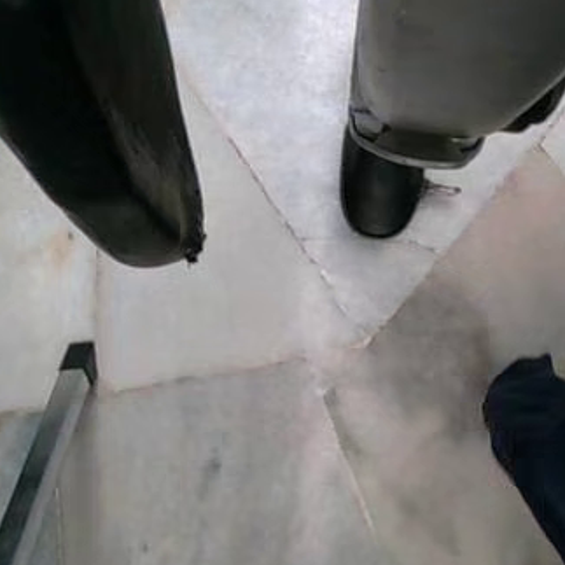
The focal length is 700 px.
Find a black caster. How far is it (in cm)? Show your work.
Pixel: (382, 193)
Opposite edges: (342, 175), (413, 213)
Apparent size = √((413 - 342)² + (213 - 175)²) = 81 px
Real size ≈ 6.8 cm
Distance = focal length × real size / apparent size = 700 × 6.8 / 81 = 58.8 cm
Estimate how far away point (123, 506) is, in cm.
61.1
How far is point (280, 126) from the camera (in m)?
0.61
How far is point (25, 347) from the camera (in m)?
0.61
